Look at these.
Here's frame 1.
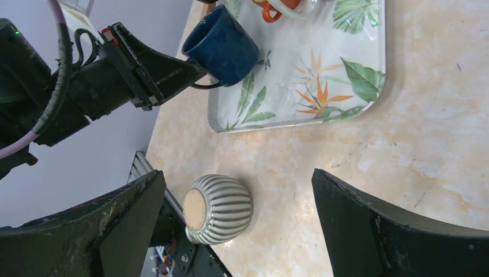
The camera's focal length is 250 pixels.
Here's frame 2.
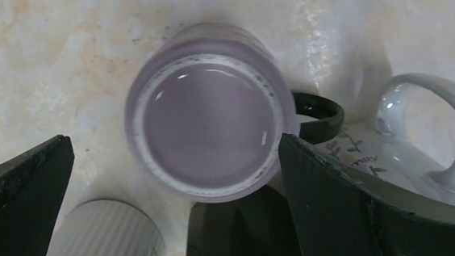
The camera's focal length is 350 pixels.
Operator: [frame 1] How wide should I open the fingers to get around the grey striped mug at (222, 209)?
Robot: 102 millimeters
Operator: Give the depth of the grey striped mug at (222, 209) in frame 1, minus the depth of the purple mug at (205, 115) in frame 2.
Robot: 171 millimeters
